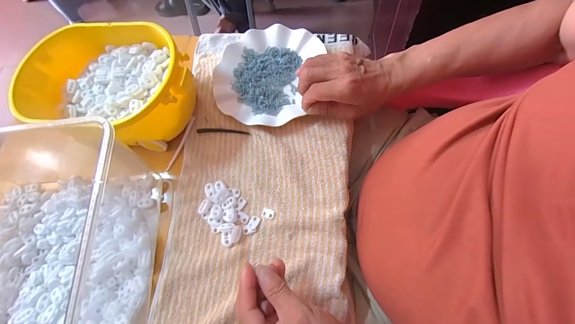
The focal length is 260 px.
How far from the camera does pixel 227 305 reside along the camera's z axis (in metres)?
0.316

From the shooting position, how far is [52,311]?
32.7 centimetres

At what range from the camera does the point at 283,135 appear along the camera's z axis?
39.2 centimetres

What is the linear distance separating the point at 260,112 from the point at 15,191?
39.5cm

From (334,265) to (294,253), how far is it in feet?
0.173

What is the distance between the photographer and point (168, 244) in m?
0.360

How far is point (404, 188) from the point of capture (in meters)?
0.273

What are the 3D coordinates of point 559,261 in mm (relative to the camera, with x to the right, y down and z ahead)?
(179, 65, 169)

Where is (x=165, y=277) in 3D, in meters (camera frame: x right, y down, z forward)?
(-0.161, 0.152, 0.339)

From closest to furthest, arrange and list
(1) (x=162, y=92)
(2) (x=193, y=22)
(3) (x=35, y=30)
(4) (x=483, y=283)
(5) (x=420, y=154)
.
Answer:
(4) (x=483, y=283)
(5) (x=420, y=154)
(1) (x=162, y=92)
(2) (x=193, y=22)
(3) (x=35, y=30)

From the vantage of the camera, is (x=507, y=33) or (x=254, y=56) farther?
(x=254, y=56)

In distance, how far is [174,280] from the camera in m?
0.336

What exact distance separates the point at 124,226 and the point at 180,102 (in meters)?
0.184

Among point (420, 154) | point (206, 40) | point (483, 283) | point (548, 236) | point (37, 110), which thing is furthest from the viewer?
point (206, 40)

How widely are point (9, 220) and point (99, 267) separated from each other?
0.174m

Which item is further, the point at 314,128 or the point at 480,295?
the point at 314,128

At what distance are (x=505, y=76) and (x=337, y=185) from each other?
285 mm

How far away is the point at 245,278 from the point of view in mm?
254

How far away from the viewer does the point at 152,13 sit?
1380 mm

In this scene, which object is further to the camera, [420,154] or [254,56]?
[254,56]

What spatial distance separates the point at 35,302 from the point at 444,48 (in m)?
0.638

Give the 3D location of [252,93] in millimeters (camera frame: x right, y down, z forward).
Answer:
(-56, -109, 412)

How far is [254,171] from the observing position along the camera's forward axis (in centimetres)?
37.6
